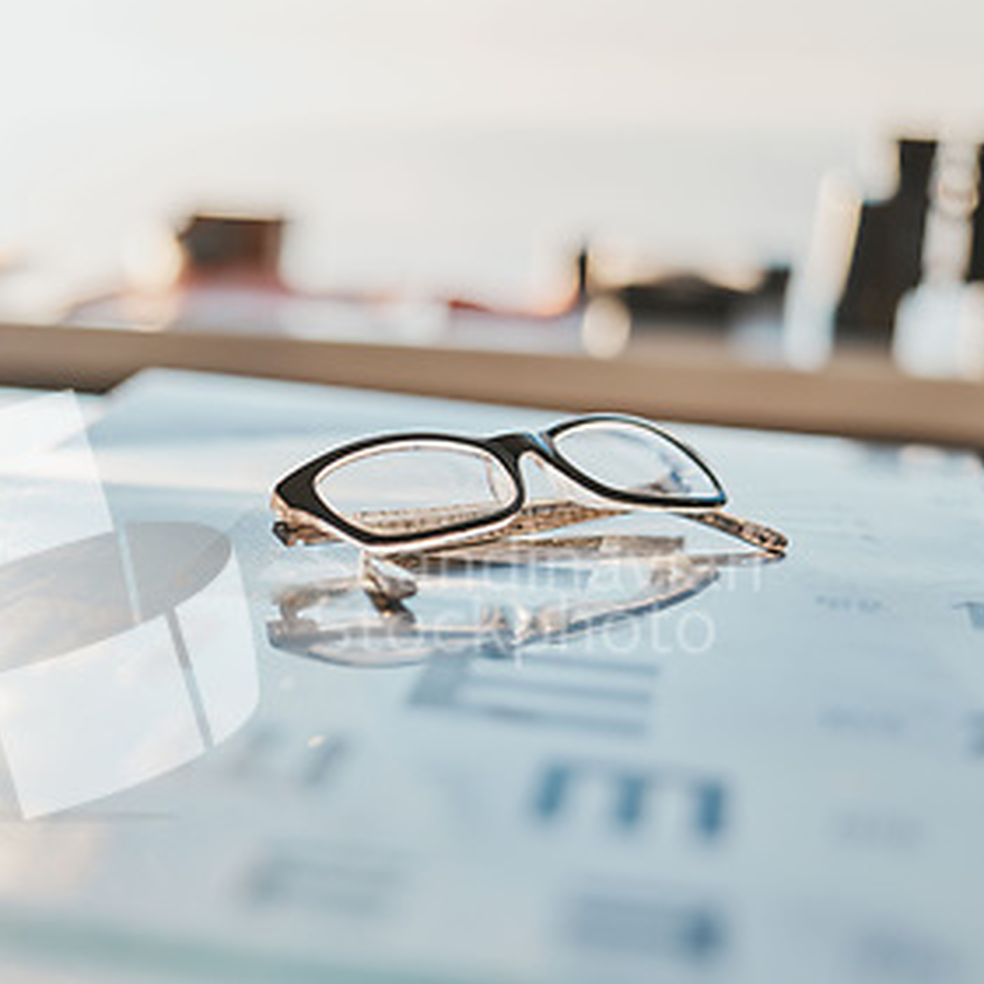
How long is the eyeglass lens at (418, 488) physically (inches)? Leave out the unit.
2.2

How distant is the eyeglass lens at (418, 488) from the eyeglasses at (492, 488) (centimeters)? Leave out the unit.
3.5

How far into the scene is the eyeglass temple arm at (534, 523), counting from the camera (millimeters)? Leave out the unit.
643

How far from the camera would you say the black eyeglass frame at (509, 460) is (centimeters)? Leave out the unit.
64.3

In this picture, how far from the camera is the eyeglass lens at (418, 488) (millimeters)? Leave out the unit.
673

